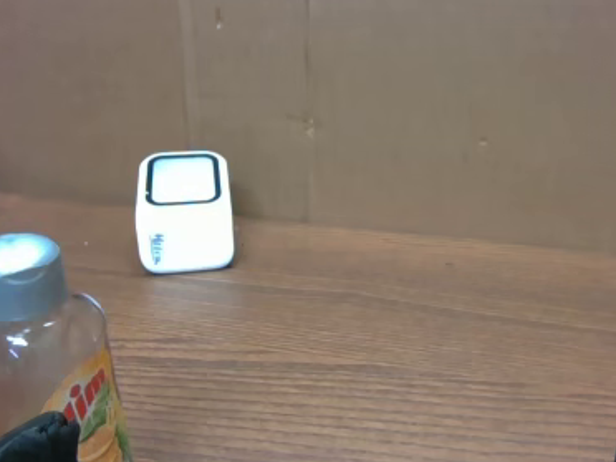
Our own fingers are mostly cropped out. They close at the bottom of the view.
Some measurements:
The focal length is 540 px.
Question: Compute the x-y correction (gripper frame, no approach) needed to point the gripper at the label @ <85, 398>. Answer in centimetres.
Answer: 11.9 to the left, then 8.4 down

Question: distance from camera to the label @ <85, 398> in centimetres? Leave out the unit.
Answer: 23.0

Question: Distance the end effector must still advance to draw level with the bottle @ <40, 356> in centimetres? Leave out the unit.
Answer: 10.3

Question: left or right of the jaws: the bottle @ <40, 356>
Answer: left

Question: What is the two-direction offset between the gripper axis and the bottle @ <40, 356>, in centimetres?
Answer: 12.9 to the left, then 5.8 down

